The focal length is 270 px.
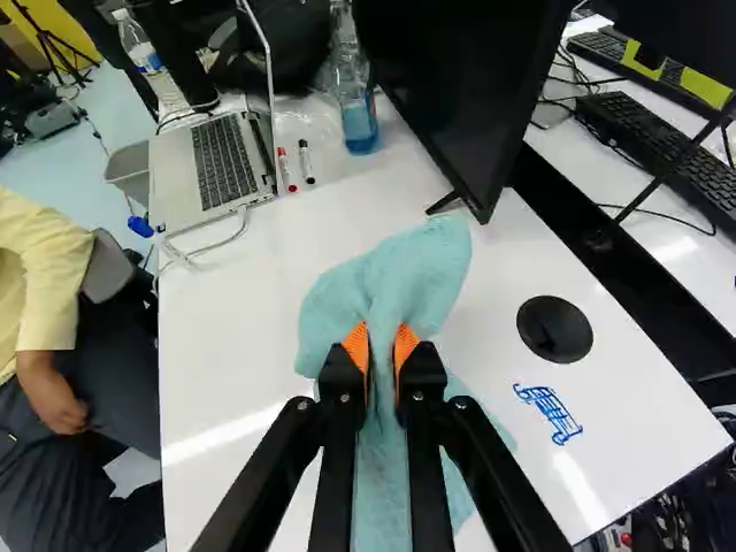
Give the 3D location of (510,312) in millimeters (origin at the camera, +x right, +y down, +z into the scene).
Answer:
(171, 34, 359)

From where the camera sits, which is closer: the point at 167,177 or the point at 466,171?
the point at 466,171

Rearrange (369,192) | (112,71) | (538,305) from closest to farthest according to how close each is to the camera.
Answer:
(538,305) < (369,192) < (112,71)

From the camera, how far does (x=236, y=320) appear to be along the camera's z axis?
38.3cm

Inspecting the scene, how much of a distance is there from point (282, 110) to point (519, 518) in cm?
76.2

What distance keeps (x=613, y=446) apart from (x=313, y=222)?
0.480 m

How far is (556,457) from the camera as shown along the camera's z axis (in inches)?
11.03

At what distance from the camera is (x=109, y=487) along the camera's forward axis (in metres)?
0.592

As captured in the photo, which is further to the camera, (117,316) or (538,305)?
(117,316)

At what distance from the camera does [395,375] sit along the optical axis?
0.483 feet

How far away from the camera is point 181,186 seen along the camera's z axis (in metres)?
0.508

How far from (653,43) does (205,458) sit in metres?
0.803

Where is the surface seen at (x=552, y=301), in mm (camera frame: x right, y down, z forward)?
(227, 20, 359)

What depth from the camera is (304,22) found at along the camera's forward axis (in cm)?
64.1

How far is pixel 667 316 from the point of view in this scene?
34.8 centimetres

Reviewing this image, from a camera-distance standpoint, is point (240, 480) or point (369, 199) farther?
point (369, 199)

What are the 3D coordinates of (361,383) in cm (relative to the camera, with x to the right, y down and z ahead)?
(-0.8, 4.4, 12.6)

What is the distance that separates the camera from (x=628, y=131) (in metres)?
0.453

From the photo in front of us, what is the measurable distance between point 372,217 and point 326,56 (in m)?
0.508

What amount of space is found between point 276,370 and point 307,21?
0.796 meters

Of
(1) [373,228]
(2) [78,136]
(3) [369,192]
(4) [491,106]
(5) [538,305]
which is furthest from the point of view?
(2) [78,136]

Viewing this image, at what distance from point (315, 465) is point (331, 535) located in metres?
0.252

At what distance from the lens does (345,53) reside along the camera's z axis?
414mm
